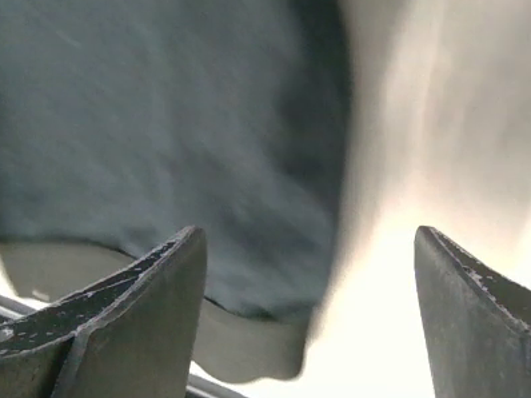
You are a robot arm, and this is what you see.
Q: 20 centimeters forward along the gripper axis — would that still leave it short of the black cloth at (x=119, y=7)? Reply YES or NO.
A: NO
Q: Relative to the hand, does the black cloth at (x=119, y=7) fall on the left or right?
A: left
